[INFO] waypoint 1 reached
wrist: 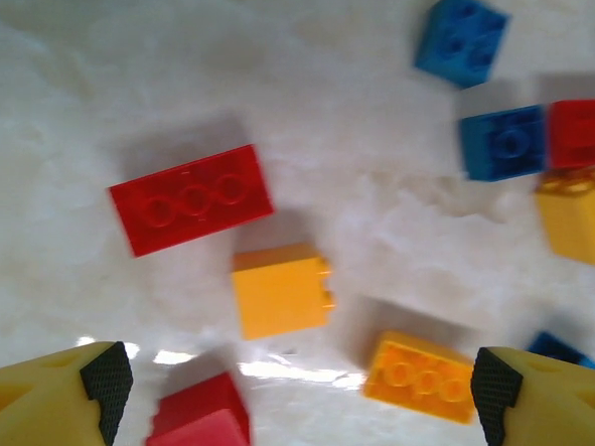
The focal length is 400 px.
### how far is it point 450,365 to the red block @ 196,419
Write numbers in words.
Thirteen centimetres.

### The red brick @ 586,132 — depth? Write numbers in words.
Nineteen centimetres.

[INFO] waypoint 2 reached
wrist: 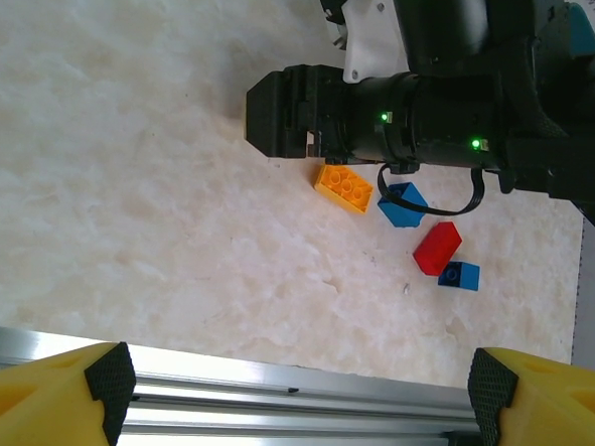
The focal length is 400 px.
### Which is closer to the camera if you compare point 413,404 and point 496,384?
Point 496,384.

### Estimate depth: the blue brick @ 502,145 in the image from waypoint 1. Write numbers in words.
Nineteen centimetres.

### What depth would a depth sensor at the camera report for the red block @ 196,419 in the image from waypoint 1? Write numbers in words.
Eighteen centimetres.

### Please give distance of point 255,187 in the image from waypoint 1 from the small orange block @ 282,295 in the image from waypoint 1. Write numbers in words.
Five centimetres.

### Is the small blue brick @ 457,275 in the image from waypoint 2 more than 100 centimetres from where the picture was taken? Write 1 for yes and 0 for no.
0

